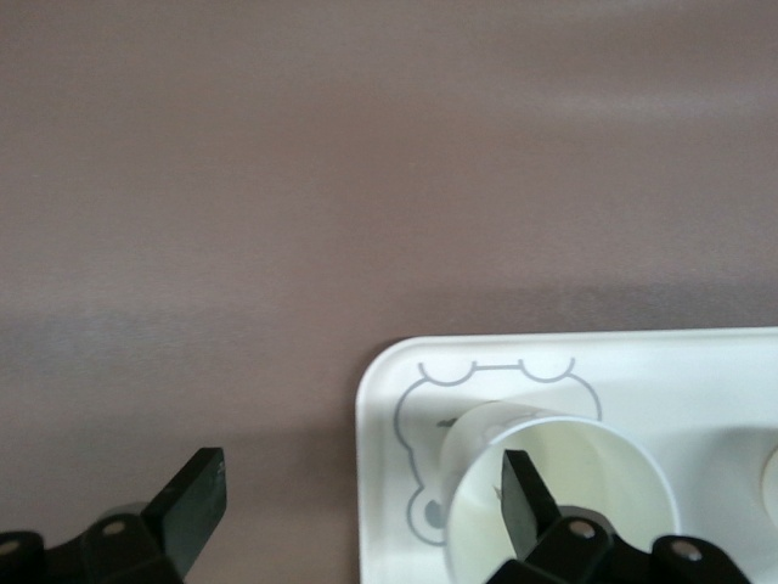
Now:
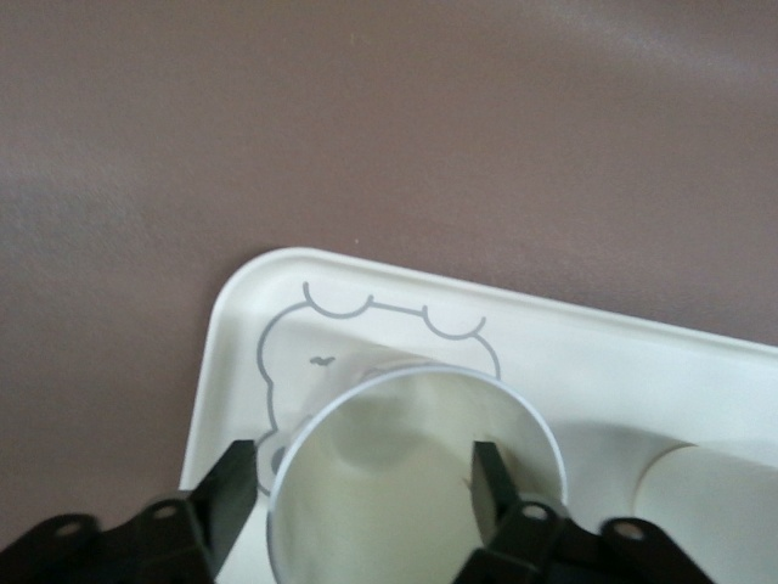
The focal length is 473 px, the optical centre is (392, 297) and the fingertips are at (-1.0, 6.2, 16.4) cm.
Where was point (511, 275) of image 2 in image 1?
[587, 316]
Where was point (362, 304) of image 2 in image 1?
[469, 370]
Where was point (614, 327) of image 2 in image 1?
[694, 340]
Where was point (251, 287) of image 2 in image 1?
[379, 377]
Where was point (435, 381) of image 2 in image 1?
[545, 428]
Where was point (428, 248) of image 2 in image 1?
[511, 312]
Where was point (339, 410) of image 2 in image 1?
[480, 465]
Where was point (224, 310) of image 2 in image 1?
[365, 402]
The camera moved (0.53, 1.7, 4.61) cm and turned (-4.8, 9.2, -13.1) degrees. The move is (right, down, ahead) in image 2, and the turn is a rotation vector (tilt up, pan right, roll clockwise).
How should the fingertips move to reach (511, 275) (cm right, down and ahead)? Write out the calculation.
Same point in image 1: (587, 316)
Lens distortion: small
Corrected for the turn = (587, 316) rotated by (4.8, -9.2, 13.1) degrees = (499, 310)
Parallax in y = 310 - 275 = 35 px
Pixels from centre = 310 - 297 = 13 px
Depth = (focal length × move down - pixels from centre × move ahead) / parallax = (473 × 1.7 - 13 × 4.61) / 35 = (804.1 - 59.93) / 35 = 744.17 / 35 = 21.3 cm
Right of the camera = (x - centre x) × depth / focal length = (511 - 392) × 21.3 / 473 = 5.4 cm
Down from the camera = (y - centre y) × depth / focal length = (275 - 297) × 21.3 / 473 = -1.0 cm
Offset = (right, down, depth) - fingertips = (5.4, -1.0, 21.3) - (-1.0, 6.2, 16.4) = (6.4, -7.2, 4.9) cm
Would the fingertips close on that exact spot? no
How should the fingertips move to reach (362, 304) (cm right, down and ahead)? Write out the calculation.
Same point in image 1: (469, 370)
Lens distortion: small
Corrected for the turn = (469, 370) rotated by (4.8, -9.2, 13.1) degrees = (379, 336)
Parallax in y = 336 - 304 = 32 px
Pixels from centre = 336 - 297 = 39 px
Depth = (focal length × move down - pixels from centre × move ahead) / parallax = (473 × 1.7 - 39 × 4.61) / 32 = (804.1 - 179.79) / 32 = 624.31 / 32 = 19.5 cm
Right of the camera = (x - centre x) × depth / focal length = (362 - 392) × 19.5 / 473 = -1.2 cm
Down from the camera = (y - centre y) × depth / focal length = (304 - 297) × 19.5 / 473 = 0.3 cm
Offset = (right, down, depth) - fingertips = (-1.2, 0.3, 19.5) - (-1.0, 6.2, 16.4) = (-0.2, -5.9, 3.1) cm
Would the fingertips close on that exact spot? no
